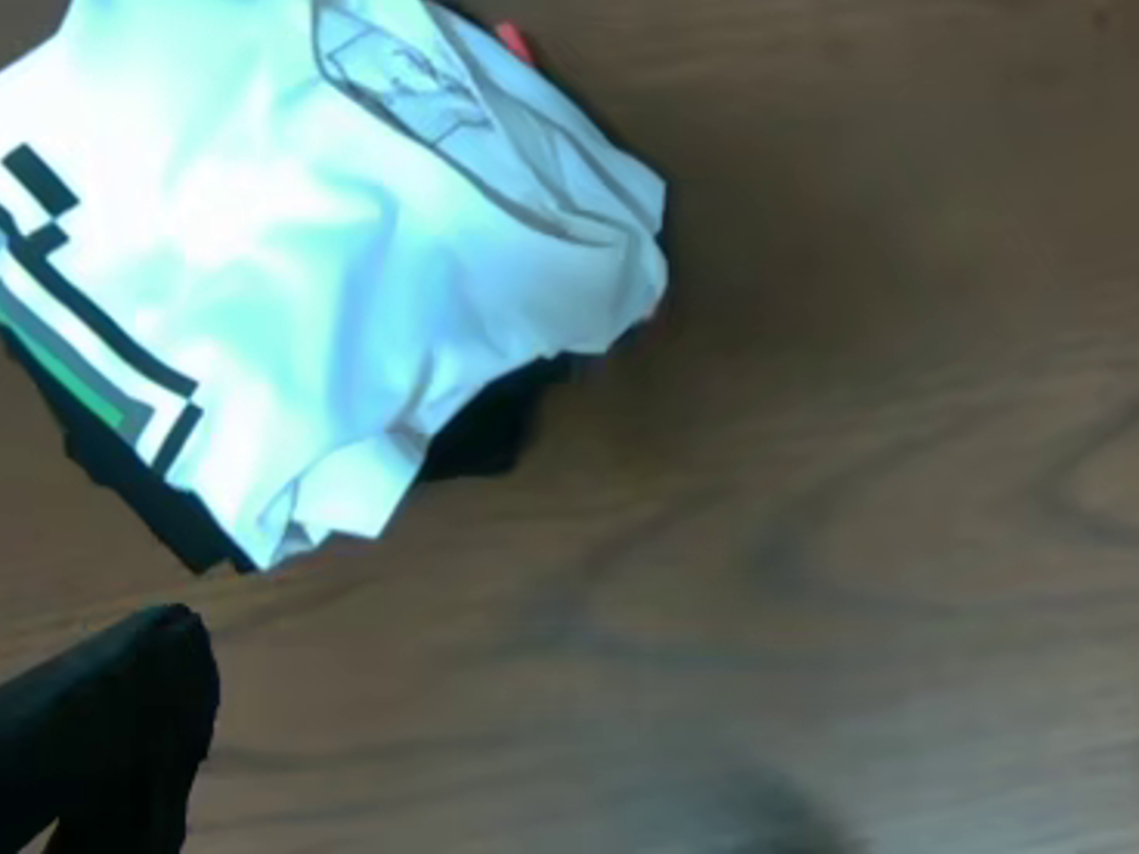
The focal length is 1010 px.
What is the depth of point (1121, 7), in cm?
46.5
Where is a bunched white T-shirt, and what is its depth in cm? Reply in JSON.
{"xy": [311, 233], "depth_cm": 31.6}
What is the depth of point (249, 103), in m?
0.331
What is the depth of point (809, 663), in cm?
38.4
